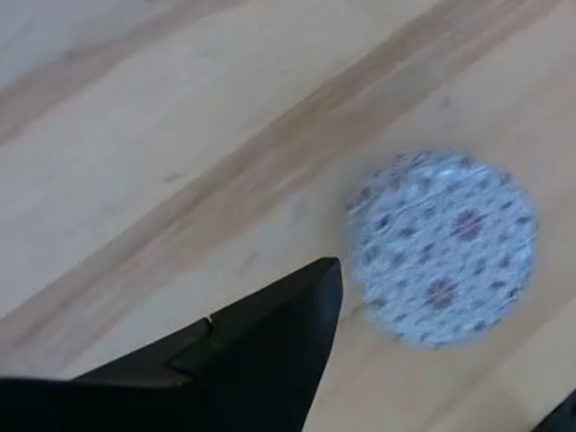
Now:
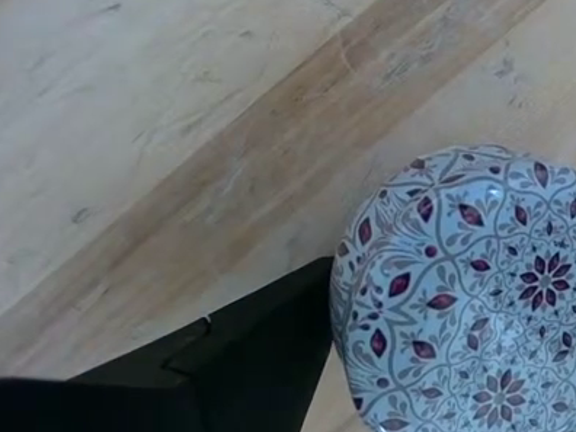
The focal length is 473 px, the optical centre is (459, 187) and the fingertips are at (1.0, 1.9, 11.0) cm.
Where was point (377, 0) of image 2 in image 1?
[367, 54]
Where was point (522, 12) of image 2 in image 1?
[462, 65]
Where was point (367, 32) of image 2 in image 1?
[358, 74]
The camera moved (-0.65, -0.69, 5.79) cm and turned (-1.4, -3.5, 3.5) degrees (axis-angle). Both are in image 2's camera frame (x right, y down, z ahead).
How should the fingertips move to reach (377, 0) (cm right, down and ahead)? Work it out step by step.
Same point in image 1: (367, 54)
Lens distortion: small
Without the rotation = (367, 54) rotated by (1.4, 3.5, -3.5) degrees = (388, 48)
Disparity in y = 48 - 0 = 48 px
Pixels from centre = 48 - 187 = -139 px
Depth = (focal length * move down - pixels from centre * move ahead) / disparity = (473 * (-0.69) - (-139) * 5.79) / 48 = (-326.37 - (-804.81)) / 48 = 478.44 / 48 = 10.0 cm
Right of the camera = (x - centre x) * depth / focal length = (377 - 459) * 10.0 / 473 = -1.7 cm
Down from the camera = (y - centre y) * depth / focal length = (0 - 187) * 10.0 / 473 = -4.0 cm
Offset = (right, down, depth) - fingertips = (-1.7, -4.0, 10.0) - (1.0, 1.9, 11.0) = (-2.7, -5.9, -1.0) cm
Is that point where the fingertips would close? no
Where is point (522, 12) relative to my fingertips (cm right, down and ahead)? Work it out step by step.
Same point in image 1: (462, 65)
Lens distortion: small
Without the rotation = (462, 65) rotated by (1.4, 3.5, -3.5) degrees = (483, 52)
Disparity in y = 52 - 12 = 40 px
Pixels from centre = 52 - 187 = -135 px
Depth = (focal length * move down - pixels from centre * move ahead) / disparity = (473 * (-0.69) - (-135) * 5.79) / 40 = (-326.37 - (-781.65)) / 40 = 455.28 / 40 = 11.4 cm
Right of the camera = (x - centre x) * depth / focal length = (522 - 459) * 11.4 / 473 = 1.5 cm
Down from the camera = (y - centre y) * depth / focal length = (12 - 187) * 11.4 / 473 = -4.2 cm
Offset = (right, down, depth) - fingertips = (1.5, -4.2, 11.4) - (1.0, 1.9, 11.0) = (0.5, -6.1, 0.4) cm
Is that point where the fingertips would close? no
